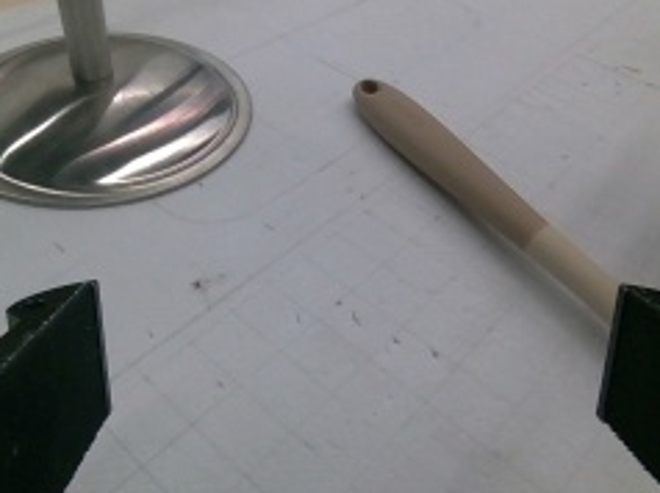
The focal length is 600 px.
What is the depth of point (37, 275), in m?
0.221
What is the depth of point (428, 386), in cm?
20.1
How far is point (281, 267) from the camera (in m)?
0.233
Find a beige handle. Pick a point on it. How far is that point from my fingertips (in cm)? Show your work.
Where the fingertips would meet: pixel (349, 316), depth ~ 11.2 cm
Beige handle: pixel (481, 200), depth ~ 25.1 cm
Forward = object depth - fingertip depth = 25.1 - 11.2 = 13.9 cm
Right of the fingertips ~ 6.8 cm
Down from the fingertips ~ -4.0 cm
Straight-line distance = sqrt(forward**2 + right**2 + down**2) = sqrt(13.9**2 + 6.8**2 + (-4.0)**2) = 16.0 cm
